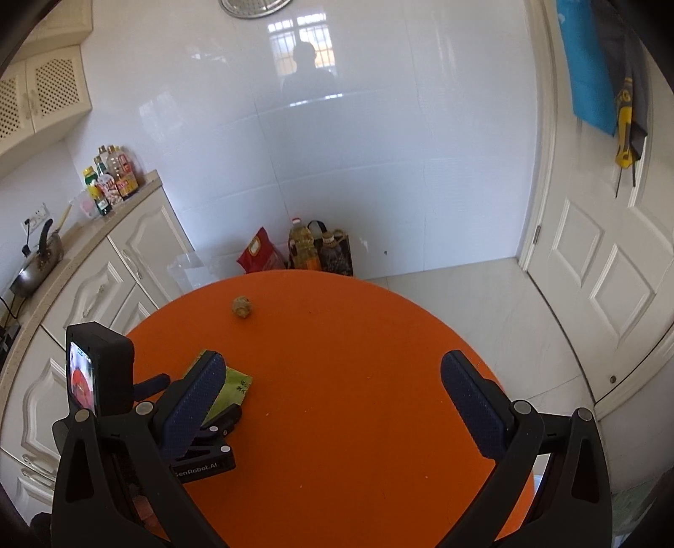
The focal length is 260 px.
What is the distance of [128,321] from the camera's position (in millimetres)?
758

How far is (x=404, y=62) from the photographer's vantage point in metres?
0.69

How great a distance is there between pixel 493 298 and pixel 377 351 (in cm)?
114.2

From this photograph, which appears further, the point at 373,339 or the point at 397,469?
the point at 373,339

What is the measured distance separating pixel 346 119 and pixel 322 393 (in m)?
0.96

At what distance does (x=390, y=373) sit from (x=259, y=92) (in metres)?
1.02

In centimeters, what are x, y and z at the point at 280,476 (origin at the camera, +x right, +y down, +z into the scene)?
(-4.2, 16.7, 17.0)

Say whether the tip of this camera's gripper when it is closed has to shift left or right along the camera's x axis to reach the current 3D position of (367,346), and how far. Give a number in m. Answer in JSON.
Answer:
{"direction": "right", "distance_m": 0.036}

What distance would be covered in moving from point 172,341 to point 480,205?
1.30m

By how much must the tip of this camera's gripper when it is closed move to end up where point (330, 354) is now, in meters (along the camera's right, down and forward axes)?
(-0.001, 0.040, 0.126)

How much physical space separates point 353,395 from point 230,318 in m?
0.19

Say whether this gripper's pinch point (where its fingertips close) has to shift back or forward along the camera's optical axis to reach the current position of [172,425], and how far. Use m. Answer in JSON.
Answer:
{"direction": "back", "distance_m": 0.066}

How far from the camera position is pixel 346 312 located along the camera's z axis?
0.29 metres

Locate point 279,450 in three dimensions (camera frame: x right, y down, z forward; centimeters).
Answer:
(-4.5, 15.0, 18.8)

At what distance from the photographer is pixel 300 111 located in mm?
836

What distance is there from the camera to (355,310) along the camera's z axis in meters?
0.29

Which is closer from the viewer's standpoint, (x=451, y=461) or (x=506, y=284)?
(x=451, y=461)

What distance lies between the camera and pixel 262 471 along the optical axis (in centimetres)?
17.4

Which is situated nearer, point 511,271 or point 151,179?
point 151,179

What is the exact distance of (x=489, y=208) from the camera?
3.554ft

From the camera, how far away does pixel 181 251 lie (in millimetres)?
1153

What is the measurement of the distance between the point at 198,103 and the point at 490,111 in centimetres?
120.7

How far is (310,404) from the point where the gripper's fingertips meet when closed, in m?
0.12

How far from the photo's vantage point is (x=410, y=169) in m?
0.99

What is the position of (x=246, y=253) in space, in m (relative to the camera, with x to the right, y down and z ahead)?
(-0.355, -0.104, 1.063)

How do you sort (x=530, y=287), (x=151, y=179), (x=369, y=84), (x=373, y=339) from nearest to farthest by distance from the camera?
(x=373, y=339) < (x=369, y=84) < (x=151, y=179) < (x=530, y=287)

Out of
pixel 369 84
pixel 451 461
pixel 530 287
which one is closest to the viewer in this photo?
pixel 451 461
